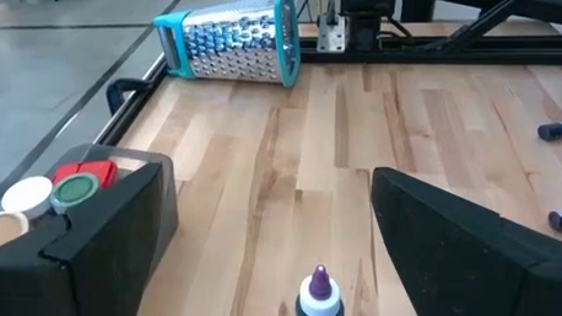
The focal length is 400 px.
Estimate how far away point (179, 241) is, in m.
0.44
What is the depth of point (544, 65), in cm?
64.6
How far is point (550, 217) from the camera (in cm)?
40.6
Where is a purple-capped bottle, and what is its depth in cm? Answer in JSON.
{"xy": [318, 303], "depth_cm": 26.6}
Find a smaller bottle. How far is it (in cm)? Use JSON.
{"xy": [557, 130], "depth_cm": 49.9}
